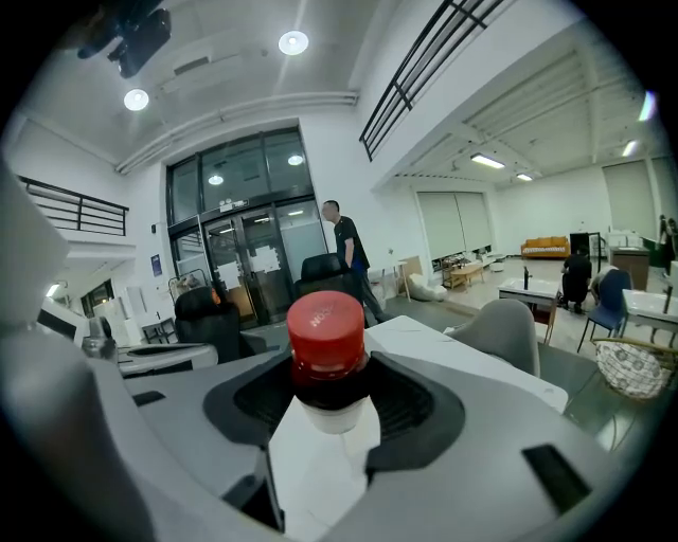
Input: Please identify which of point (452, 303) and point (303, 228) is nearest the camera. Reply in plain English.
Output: Point (452, 303) sits closer.
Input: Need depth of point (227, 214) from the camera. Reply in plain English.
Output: I'd estimate 2.8 m.
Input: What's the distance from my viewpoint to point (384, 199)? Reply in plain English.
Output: I'd estimate 3.2 m.
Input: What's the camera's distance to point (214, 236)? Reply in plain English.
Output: I'd say 2.8 m.
